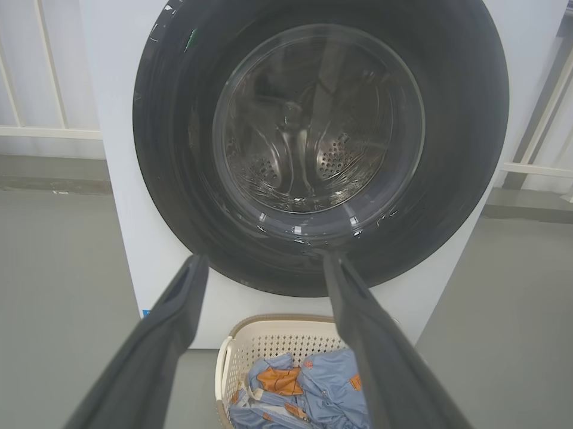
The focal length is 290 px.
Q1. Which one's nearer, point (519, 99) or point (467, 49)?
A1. Point (467, 49)

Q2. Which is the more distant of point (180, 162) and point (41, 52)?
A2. Point (41, 52)

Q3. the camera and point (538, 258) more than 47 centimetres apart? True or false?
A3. True

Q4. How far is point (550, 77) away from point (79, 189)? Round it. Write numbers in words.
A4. One hundred eighty-eight centimetres

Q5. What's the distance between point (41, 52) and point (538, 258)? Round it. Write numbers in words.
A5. One hundred eighty-six centimetres

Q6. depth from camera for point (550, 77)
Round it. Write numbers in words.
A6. One hundred eleven centimetres

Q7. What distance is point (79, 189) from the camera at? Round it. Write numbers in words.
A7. One hundred fifteen centimetres

